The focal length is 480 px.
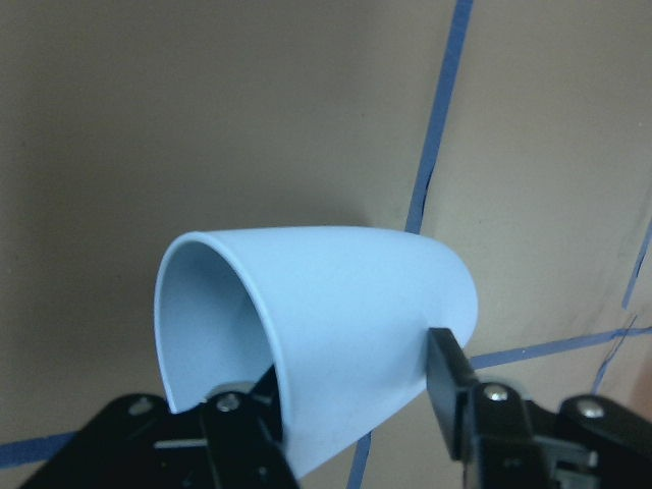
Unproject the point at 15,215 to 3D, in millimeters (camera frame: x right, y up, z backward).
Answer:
(-96, 8, -143)

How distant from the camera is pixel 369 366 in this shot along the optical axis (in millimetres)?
129

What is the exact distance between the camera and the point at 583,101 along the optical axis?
0.27 m

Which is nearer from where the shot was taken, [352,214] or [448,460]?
[448,460]

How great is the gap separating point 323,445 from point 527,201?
0.22 metres

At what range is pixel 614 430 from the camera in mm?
98

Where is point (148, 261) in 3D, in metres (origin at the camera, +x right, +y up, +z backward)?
(-0.066, -0.007, -0.168)

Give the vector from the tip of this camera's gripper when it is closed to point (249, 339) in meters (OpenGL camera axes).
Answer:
(-0.043, 0.003, -0.015)

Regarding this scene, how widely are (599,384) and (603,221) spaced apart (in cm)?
16.0

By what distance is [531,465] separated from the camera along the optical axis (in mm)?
84

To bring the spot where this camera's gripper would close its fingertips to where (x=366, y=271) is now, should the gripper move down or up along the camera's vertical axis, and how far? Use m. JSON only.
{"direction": "up", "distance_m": 0.030}

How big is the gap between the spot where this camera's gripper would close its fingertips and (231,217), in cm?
7.2

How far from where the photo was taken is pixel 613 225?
32.6 cm

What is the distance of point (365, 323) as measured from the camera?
129 millimetres

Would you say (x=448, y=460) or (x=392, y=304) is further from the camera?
(x=392, y=304)

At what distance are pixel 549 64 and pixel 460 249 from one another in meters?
0.10

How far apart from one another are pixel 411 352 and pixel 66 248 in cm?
11.4

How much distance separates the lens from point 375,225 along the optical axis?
0.713ft

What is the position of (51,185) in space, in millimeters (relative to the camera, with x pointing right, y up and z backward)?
(-87, 17, -146)

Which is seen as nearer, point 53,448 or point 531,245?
point 53,448

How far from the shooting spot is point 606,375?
399 millimetres

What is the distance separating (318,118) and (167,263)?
0.262 ft

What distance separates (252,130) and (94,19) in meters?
0.06

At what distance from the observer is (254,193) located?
0.18 metres

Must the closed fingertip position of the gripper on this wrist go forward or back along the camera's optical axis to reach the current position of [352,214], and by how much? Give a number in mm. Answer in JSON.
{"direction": "forward", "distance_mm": 49}

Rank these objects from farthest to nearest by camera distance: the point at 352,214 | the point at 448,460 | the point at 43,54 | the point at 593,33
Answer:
the point at 593,33 → the point at 352,214 → the point at 43,54 → the point at 448,460

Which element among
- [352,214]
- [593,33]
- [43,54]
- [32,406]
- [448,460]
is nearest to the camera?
[448,460]
